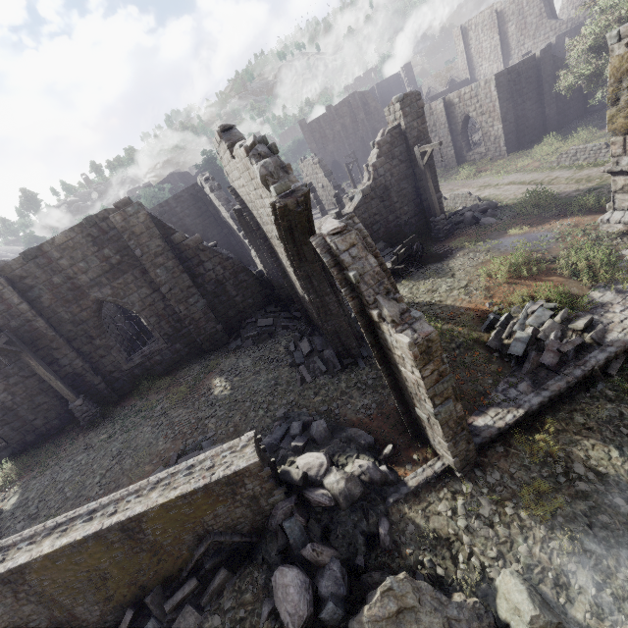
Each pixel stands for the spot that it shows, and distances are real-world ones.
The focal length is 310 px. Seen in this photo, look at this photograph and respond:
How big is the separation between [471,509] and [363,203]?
14.0 m

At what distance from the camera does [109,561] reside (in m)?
5.97

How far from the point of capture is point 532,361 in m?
8.12

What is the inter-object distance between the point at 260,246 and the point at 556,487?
41.0 feet

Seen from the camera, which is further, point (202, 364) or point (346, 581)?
point (202, 364)

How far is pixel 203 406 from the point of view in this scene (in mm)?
11188

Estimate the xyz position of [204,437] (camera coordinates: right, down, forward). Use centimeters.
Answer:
(-340, 383, 976)

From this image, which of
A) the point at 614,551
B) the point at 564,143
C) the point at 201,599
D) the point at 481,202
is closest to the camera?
the point at 614,551

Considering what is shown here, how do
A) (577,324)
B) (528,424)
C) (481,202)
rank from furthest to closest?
(481,202)
(577,324)
(528,424)

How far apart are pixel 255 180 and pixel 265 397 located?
670 cm

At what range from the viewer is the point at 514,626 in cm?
495

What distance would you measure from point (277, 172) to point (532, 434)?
823 cm

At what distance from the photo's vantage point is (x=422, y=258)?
1548 centimetres

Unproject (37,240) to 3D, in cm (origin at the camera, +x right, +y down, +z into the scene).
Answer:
(-6906, -1828, 7850)

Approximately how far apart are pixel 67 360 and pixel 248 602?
12.0 meters

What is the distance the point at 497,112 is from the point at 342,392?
26.1 metres

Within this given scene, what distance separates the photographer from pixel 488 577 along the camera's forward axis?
5648 mm

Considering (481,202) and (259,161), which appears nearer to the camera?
(259,161)

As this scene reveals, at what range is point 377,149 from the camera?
52.8ft

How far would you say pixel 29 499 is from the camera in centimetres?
1029

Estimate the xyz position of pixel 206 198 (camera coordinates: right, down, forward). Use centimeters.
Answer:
(-757, -812, 2212)

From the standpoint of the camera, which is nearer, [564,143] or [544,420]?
[544,420]

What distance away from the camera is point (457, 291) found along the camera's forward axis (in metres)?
11.6
